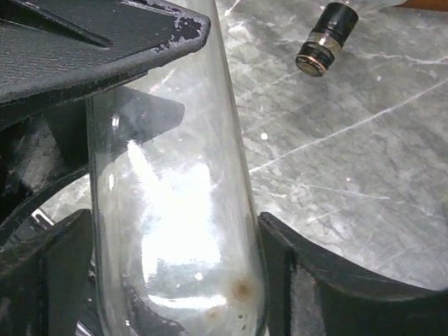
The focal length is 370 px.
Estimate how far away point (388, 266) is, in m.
0.386
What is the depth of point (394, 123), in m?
0.381
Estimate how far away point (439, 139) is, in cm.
37.9
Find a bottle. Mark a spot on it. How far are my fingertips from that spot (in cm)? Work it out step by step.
Where the fingertips would meet: at (173, 218), depth ≈ 14.9 cm
Bottle: at (182, 292), depth ≈ 11.7 cm
Forward = object depth - fingertip depth = 11.7 - 14.9 = -3.2 cm
Right of the fingertips ≈ 0.4 cm
Down from the fingertips ≈ 1.9 cm
Distance = sqrt(forward^2 + right^2 + down^2) = sqrt((-3.2)^2 + 0.4^2 + 1.9^2) = 3.7 cm
